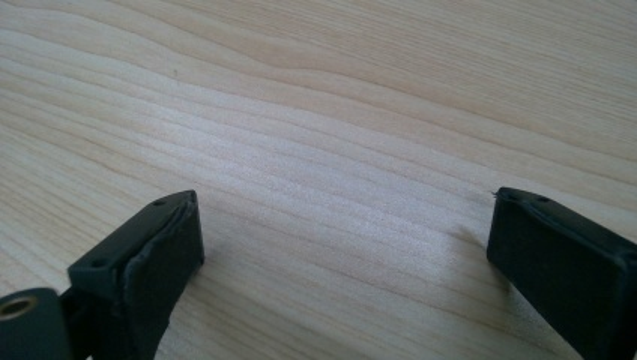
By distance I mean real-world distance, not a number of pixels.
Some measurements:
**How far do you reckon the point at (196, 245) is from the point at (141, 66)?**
9.5 centimetres

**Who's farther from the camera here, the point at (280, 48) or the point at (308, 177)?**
The point at (280, 48)

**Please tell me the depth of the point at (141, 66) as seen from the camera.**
13.7 centimetres

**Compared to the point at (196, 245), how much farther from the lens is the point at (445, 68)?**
5.6 centimetres

